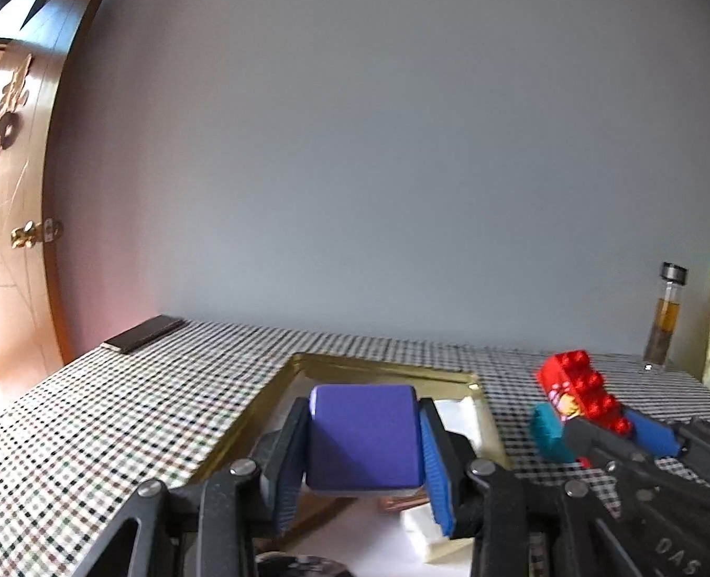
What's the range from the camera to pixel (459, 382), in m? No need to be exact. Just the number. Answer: 0.30
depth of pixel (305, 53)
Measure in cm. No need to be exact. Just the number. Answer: 45
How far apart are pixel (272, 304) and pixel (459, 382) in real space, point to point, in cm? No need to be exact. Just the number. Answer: 36
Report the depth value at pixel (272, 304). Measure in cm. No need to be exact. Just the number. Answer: 55
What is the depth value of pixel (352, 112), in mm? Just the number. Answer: 468
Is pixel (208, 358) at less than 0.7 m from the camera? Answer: yes
